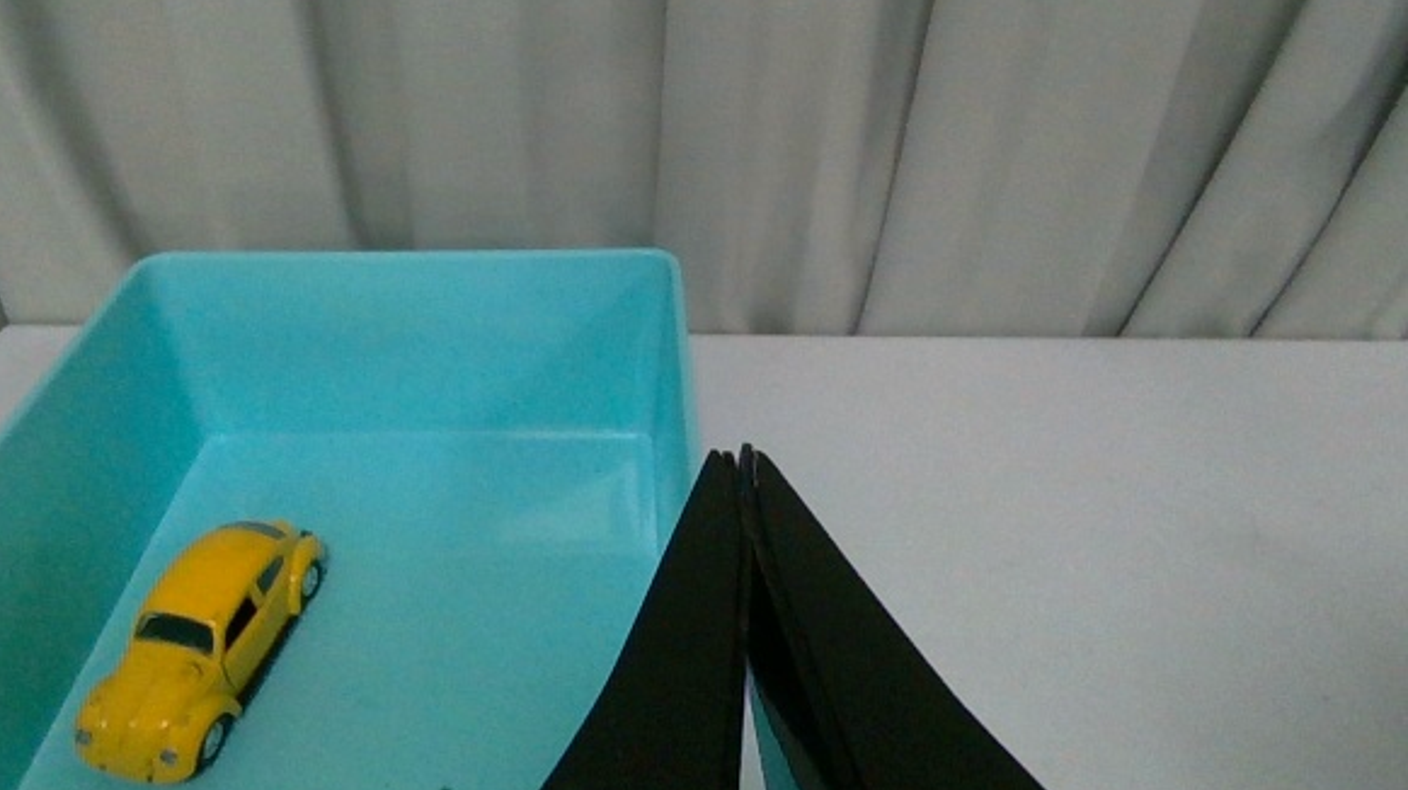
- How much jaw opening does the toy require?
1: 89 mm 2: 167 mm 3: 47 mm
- 3
